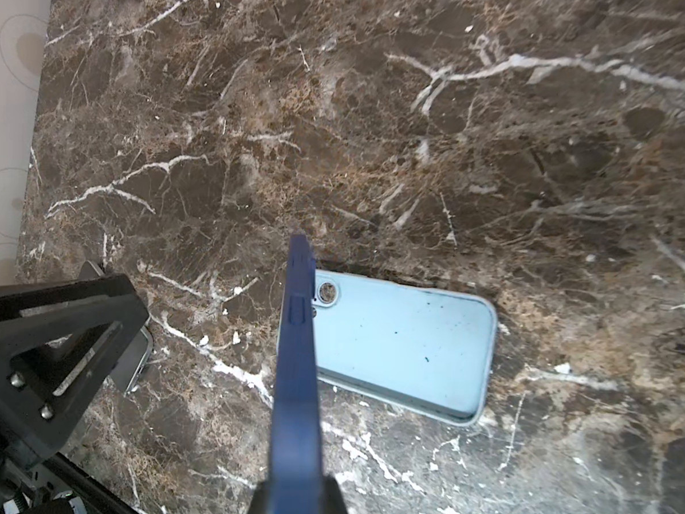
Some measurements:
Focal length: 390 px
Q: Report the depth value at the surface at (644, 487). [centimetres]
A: It's 20.4 cm away.
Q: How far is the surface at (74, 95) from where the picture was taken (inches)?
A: Roughly 19.2 in.
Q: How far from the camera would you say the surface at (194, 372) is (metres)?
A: About 0.342 m from the camera.
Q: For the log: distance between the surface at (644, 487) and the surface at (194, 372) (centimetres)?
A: Roughly 31.9 cm.
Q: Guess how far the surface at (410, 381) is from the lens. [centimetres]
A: Its depth is about 25.6 cm.
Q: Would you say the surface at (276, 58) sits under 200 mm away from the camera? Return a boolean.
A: False
